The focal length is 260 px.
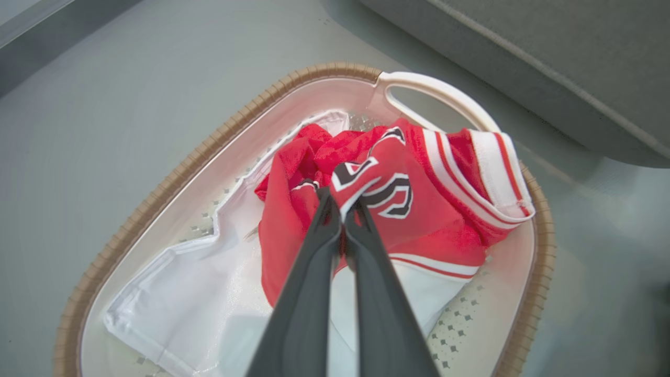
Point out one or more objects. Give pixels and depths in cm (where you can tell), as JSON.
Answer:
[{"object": "basket", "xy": [210, 152], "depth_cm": 18.1}, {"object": "red clothing", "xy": [439, 219]}, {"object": "seat", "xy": [523, 63], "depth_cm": 27.5}, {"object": "white liner sheet", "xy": [183, 283], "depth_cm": 20.4}]

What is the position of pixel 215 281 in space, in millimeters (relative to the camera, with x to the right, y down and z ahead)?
(-112, 76, 229)

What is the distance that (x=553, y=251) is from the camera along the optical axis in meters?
0.17

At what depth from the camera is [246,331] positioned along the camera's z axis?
0.773 feet

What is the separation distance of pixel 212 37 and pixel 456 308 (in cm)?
48.6

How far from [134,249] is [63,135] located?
309 millimetres

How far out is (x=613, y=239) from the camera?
0.35m

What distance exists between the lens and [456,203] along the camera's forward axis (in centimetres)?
19.0

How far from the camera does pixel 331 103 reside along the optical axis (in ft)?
0.78

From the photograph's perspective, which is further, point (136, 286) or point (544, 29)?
point (544, 29)

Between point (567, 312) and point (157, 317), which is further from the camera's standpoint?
point (567, 312)

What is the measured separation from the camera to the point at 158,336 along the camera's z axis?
0.18 meters

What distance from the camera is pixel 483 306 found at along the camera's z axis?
0.623 feet

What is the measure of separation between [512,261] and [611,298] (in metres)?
0.29

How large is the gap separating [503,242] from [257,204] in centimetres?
22.3

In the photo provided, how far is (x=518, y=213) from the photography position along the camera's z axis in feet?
0.59

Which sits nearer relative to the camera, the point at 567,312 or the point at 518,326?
the point at 518,326

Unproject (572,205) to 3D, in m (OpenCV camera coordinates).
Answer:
(0.342, 0.010, 0.358)
